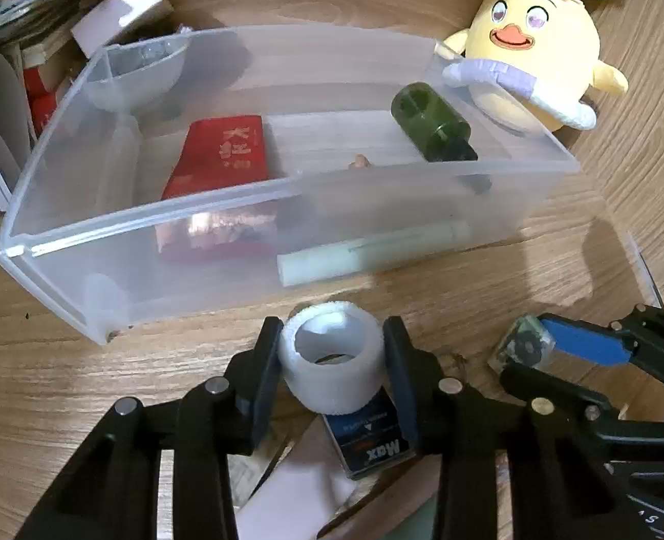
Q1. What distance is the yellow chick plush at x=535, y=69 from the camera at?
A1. Around 19.2 centimeters

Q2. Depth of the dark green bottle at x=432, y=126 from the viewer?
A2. Around 18.7 centimeters

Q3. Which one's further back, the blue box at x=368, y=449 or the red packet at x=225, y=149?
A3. The red packet

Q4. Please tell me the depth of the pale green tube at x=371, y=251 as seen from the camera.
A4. Around 13.9 centimeters

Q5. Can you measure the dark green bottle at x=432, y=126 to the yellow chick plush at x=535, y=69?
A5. Around 13.7 centimeters

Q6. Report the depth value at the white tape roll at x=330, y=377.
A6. Around 9.6 centimeters

